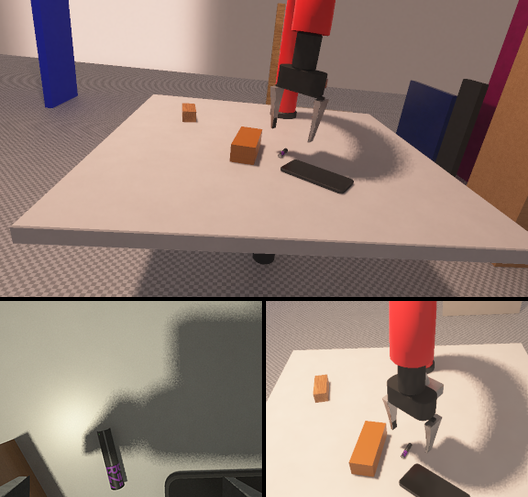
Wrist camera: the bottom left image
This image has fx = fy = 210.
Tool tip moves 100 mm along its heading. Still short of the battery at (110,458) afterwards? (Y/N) N.
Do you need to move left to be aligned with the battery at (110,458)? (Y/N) Y.
